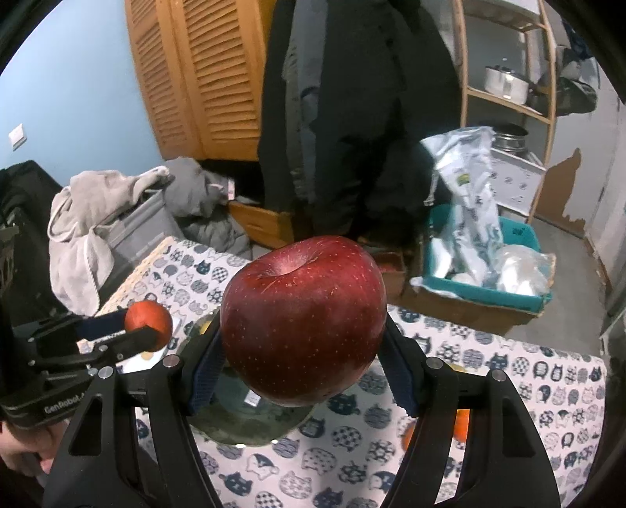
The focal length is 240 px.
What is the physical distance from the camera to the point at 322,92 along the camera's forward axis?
42.1cm

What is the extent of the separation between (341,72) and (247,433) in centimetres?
65.3

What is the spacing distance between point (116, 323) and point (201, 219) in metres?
0.795

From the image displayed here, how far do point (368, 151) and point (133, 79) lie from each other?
3.794ft

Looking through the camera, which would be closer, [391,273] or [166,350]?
[166,350]

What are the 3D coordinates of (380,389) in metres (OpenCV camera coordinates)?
(0.106, 0.186, 0.278)

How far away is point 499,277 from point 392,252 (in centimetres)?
39.4

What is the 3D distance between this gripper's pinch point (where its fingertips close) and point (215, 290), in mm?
385

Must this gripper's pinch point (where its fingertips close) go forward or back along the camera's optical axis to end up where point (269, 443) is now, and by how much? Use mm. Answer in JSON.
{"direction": "forward", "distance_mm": 86}

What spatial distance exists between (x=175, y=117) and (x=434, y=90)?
0.941m

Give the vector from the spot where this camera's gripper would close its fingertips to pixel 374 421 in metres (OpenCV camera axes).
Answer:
(0.094, 0.187, 0.124)

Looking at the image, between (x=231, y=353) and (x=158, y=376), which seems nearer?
(x=158, y=376)

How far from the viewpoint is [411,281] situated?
496 mm

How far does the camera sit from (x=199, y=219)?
0.883 meters

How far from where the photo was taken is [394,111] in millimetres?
422

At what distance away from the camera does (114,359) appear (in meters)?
0.111

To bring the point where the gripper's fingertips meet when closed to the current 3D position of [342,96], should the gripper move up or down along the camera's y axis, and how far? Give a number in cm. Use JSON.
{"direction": "up", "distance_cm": 35.1}

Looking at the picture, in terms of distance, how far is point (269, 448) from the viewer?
0.247 m

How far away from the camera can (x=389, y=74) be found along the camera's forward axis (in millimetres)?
374

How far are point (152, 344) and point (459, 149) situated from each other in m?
0.555

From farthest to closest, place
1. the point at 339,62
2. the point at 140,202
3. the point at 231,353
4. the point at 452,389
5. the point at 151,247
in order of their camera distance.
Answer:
the point at 140,202 → the point at 151,247 → the point at 339,62 → the point at 231,353 → the point at 452,389

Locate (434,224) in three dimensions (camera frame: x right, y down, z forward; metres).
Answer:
(0.338, -0.073, 0.554)

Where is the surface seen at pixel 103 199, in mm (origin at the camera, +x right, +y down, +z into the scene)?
(-578, -157, 513)

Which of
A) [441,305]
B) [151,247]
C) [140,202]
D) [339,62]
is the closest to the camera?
[339,62]

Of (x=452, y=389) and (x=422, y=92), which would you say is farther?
(x=422, y=92)

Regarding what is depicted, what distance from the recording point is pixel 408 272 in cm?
68.4

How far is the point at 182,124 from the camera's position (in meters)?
0.794
